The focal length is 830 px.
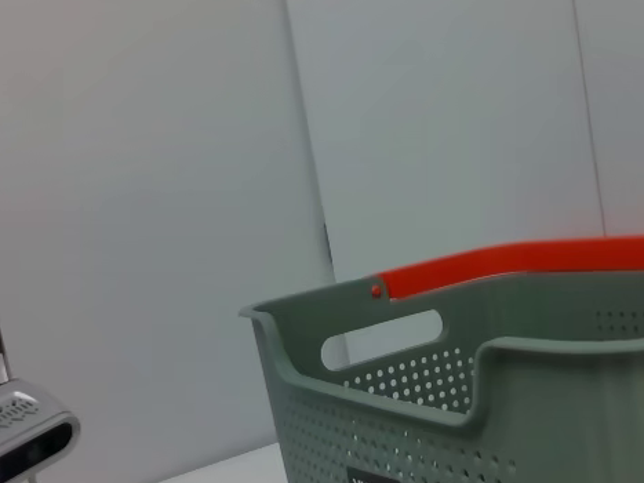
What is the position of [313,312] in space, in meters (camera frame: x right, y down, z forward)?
(-0.006, 0.052, 0.613)

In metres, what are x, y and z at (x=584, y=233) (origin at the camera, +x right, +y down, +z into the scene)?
(0.201, -0.006, 0.639)

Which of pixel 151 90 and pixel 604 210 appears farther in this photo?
pixel 151 90

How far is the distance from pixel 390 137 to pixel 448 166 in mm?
88

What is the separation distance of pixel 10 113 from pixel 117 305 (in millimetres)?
212

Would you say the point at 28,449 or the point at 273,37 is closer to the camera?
the point at 28,449

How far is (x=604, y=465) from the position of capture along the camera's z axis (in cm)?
30.2

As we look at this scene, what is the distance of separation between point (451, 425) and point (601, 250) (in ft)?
0.964

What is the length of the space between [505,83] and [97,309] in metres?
0.456

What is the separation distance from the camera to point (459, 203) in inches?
29.81

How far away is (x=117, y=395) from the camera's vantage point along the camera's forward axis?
33.63 inches

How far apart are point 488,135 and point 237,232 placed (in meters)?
0.322

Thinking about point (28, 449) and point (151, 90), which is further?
point (151, 90)

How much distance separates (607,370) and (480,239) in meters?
0.456

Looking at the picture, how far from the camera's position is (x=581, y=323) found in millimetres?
624

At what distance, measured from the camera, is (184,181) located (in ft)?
2.928

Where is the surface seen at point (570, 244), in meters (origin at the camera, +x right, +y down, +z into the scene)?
(0.186, 0.003, 0.626)

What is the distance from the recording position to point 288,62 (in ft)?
3.116

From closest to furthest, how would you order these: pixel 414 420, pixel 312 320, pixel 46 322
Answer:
pixel 414 420, pixel 312 320, pixel 46 322

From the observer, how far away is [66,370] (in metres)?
0.834

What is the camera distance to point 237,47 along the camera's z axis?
0.923 m

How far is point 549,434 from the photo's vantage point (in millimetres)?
317

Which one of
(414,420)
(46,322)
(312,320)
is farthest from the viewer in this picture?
(46,322)
